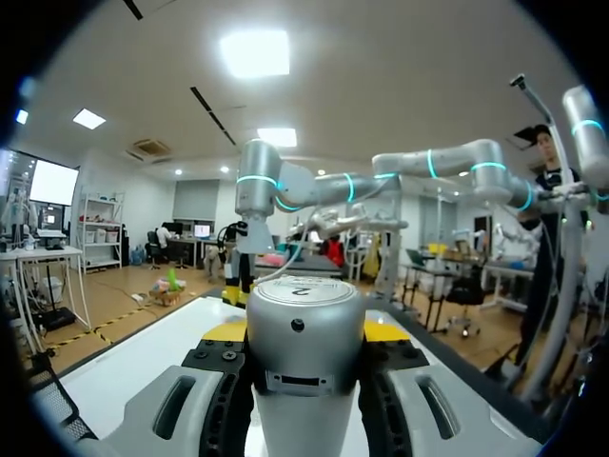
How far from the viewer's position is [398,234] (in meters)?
2.137

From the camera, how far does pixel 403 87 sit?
1.577 meters

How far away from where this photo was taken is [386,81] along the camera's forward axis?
1.555m

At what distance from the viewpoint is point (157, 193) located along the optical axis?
13.567 ft

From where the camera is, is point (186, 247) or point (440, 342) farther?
point (186, 247)

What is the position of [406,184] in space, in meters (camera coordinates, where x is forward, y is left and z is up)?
(4.528, -2.444, 1.281)

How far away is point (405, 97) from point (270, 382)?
2.619 m

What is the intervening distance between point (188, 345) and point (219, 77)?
2432mm

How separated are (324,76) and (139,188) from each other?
4781 millimetres

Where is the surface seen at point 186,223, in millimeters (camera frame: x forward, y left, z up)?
(4564, 3180, 314)

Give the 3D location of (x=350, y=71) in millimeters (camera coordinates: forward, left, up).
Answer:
(1521, -421, 1663)

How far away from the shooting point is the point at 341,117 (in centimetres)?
243.7

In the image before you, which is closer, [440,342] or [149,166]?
[440,342]

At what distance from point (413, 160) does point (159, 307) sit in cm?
275.8

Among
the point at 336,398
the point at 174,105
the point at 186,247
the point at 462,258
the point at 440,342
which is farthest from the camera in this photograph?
the point at 186,247

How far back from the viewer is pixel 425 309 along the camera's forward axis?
2.432m

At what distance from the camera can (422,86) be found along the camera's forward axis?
145.6 centimetres

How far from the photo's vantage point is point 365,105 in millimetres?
2072

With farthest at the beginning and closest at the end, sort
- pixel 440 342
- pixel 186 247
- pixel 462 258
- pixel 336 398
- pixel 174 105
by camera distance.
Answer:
pixel 186 247 → pixel 462 258 → pixel 174 105 → pixel 440 342 → pixel 336 398

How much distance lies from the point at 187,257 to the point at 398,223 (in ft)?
15.161

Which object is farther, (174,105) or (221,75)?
(174,105)

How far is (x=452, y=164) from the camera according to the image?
18.79 inches

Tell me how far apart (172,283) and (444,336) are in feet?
10.764
